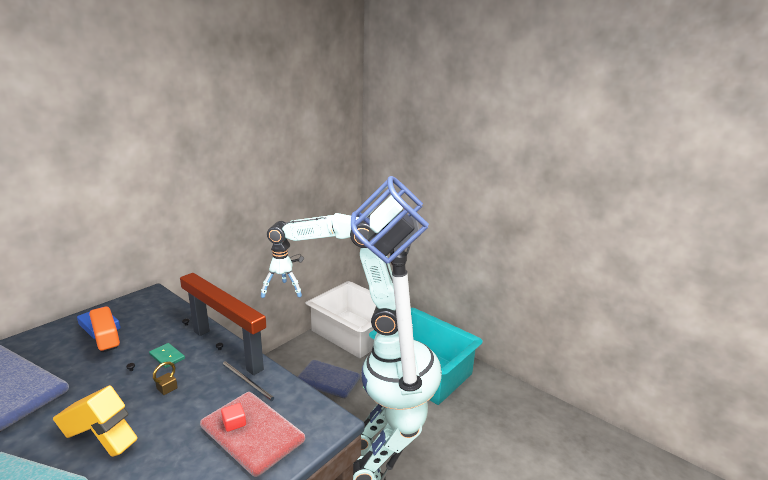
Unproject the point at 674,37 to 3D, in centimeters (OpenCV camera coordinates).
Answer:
(132.2, -92.2, 222.0)

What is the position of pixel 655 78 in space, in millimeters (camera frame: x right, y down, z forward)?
(1288, -766, 2315)

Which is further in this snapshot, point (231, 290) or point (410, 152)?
point (410, 152)

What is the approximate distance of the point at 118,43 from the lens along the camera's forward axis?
7.258ft

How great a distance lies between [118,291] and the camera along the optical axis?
100.13 inches

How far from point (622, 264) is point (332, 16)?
2296 millimetres

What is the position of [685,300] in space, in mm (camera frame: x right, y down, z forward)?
(1553, 312, 2513)

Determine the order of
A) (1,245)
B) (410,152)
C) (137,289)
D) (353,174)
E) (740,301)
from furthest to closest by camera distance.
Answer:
(353,174) > (410,152) > (137,289) > (740,301) > (1,245)

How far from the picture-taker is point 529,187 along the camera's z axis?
2891 millimetres

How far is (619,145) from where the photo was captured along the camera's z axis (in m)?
2.503

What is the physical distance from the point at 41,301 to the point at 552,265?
2.699 metres

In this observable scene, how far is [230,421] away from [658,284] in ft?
7.243

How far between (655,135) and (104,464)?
2682mm

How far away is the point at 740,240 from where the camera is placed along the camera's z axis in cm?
228.2

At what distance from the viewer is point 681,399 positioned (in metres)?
2.673

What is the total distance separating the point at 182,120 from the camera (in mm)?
2544

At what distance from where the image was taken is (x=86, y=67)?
7.030ft

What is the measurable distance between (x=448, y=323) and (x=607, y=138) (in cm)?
160.6

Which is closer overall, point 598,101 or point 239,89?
point 598,101

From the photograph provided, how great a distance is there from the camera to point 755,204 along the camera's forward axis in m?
2.205

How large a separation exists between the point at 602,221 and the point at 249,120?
2080 millimetres

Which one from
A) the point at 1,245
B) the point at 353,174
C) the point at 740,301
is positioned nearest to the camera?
the point at 1,245

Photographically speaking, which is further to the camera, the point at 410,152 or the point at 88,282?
the point at 410,152
